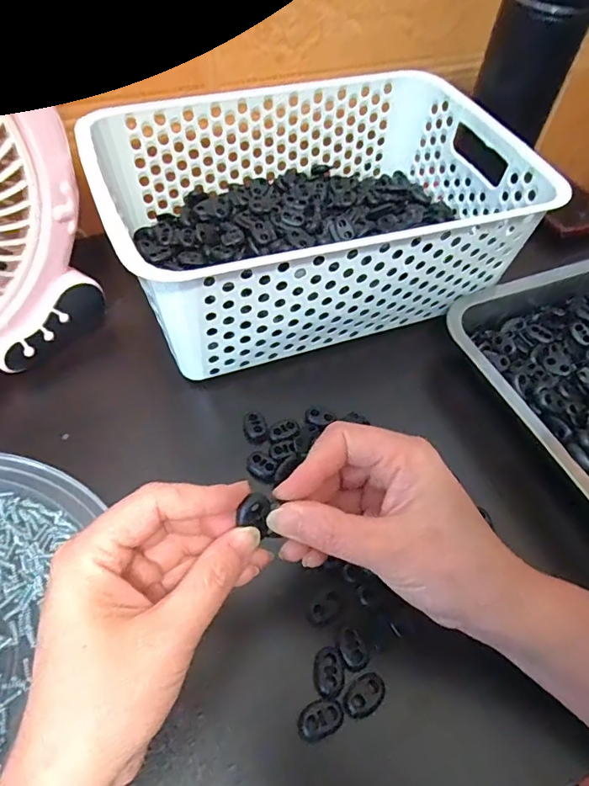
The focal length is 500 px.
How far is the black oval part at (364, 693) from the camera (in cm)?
25.4
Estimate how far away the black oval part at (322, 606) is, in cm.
27.7
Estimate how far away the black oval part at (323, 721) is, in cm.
24.5
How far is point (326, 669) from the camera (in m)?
0.255
